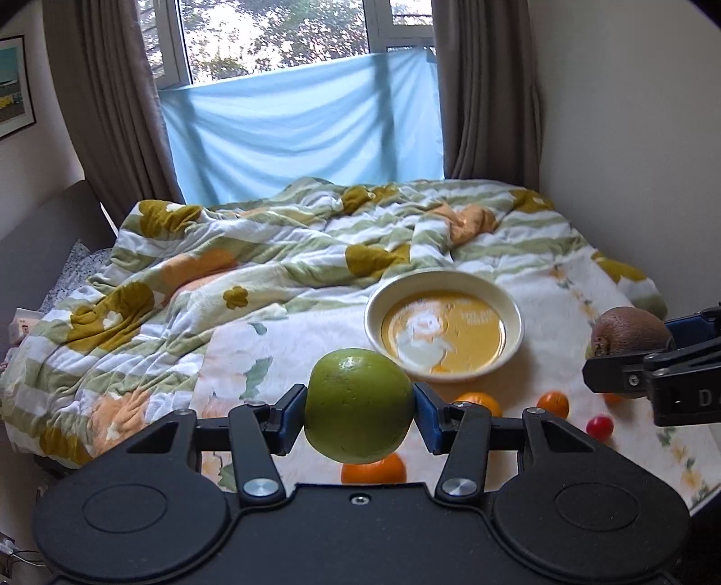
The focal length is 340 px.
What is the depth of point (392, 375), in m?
0.126
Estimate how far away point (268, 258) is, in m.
0.949
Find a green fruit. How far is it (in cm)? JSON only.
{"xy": [361, 403], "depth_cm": 11.7}
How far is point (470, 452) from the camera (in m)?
0.075
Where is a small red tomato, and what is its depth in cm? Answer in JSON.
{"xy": [599, 427], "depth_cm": 26.6}
